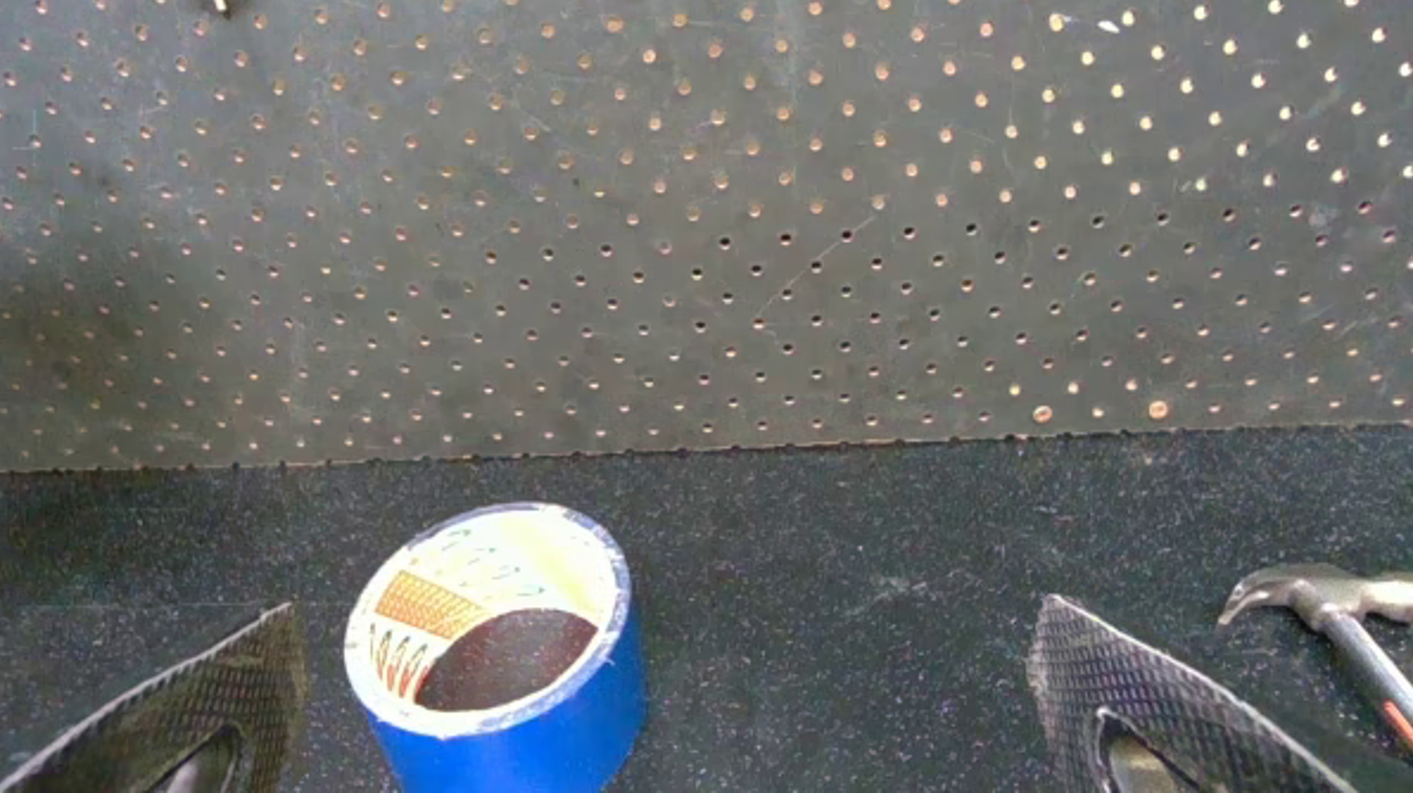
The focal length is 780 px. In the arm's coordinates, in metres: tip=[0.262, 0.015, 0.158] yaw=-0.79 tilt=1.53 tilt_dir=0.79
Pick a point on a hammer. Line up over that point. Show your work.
Hammer: pixel (1326, 604)
Where the gripper would land: below the image
Offset right in the image ≈ 0.208 m
Offset up in the image ≈ 0.119 m
Image right, in the arm's axes = (cos(yaw), sin(yaw)) = (cos(-0.79), sin(-0.79)) = (0.704, -0.710)
Image up, in the arm's axes = (-sin(yaw), cos(yaw)) = (0.710, 0.704)
Move = offset right * image right + offset up * image up = 0.208 * (0.704, -0.710) + 0.119 * (0.710, 0.704) = (0.231, -0.064) m
Target = tip + move = (0.262, 0.015) + (0.231, -0.064) = (0.493, -0.049) m
Length of the move = sqrt(0.231^2 + (-0.064)^2) = 0.240 m
Lined up before moving (within 0.02 m)? 0.240 >= 0.02, so no
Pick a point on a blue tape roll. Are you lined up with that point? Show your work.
Blue tape roll: pixel (497, 646)
Where the gripper would land: below the image
Offset right in the image ≈ -0.079 m
Offset up in the image ≈ 0.125 m
Image right, in the arm's axes = (cos(yaw), sin(yaw)) = (cos(-0.79), sin(-0.79)) = (0.704, -0.710)
Image up, in the arm's axes = (-sin(yaw), cos(yaw)) = (0.710, 0.704)
Move = offset right * image right + offset up * image up = -0.079 * (0.704, -0.710) + 0.125 * (0.710, 0.704) = (0.033, 0.144) m
Target = tip + move = (0.262, 0.015) + (0.033, 0.144) = (0.295, 0.159) m
Length of the move = sqrt(0.033^2 + 0.144^2) = 0.148 m
Lined up (within 0.02 m)? 0.148 >= 0.02, so no
